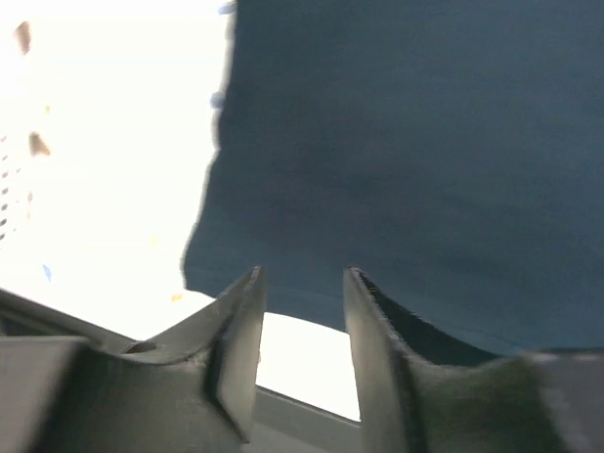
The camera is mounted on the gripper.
the spot at pixel (x=435, y=182) distance from lens: 21.0 cm
the spot at pixel (x=562, y=325) camera range: 22.1 cm
the spot at pixel (x=341, y=123) depth from viewpoint: 21.3 cm
more remote of the spot at pixel (x=259, y=158) and the spot at pixel (x=176, y=318): The spot at pixel (x=176, y=318)
depth at the spot at pixel (x=515, y=286): 21.8 cm
depth reading for the spot at pixel (x=5, y=154): 22.9 cm
